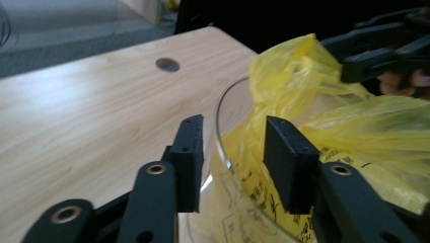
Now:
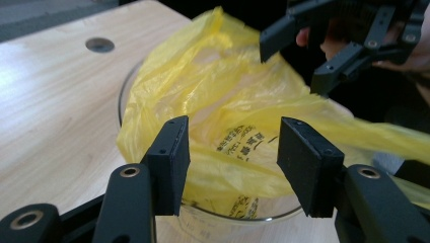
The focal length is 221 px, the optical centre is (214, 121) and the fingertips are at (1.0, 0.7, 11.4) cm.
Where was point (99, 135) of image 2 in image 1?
[163, 148]
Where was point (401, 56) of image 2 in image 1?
out of view
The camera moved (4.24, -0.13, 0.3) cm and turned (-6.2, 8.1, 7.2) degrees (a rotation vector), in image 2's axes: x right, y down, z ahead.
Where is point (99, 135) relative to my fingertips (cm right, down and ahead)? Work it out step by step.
Match in image 1: (163, 148)
Lens distortion: small
Corrected for the turn = (163, 148) rotated by (6.2, -8.1, -7.2) degrees = (132, 133)
Shift in x = 132 - 99 = 33 px
Pixels from centre = 132 - 214 = -82 px
Depth = (focal length × move right - pixels from centre × move ahead) / shift = (221 × 4.24 - (-82) × 0.3) / 33 = (937.04 - (-24.6)) / 33 = 961.64 / 33 = 29.1 cm
Right of the camera = (x - centre x) × depth / focal length = (99 - 214) × 29.1 / 221 = -15.1 cm
Down from the camera = (y - centre y) × depth / focal length = (135 - 121) × 29.1 / 221 = 1.8 cm
From the fingertips = (right, down, depth) - fingertips = (-15.1, 1.8, 29.1) - (1.0, 0.7, 11.4) = (-16.1, 1.1, 17.7) cm
Between the fingers? no
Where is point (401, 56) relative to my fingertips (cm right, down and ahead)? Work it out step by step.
Match in image 1: out of view, so can't triangulate
Estimated depth ≈ 15.4 cm
Right of the camera = (x - centre x) × depth / focal length = (401 - 214) × 15.4 / 221 = 13.0 cm
Down from the camera = (y - centre y) × depth / focal length = (56 - 121) × 15.4 / 221 = -4.5 cm
From the fingertips = (right, down, depth) - fingertips = (13.0, -4.5, 15.4) - (1.0, 0.7, 11.4) = (12.0, -5.2, 4.0) cm
Between the fingers? no
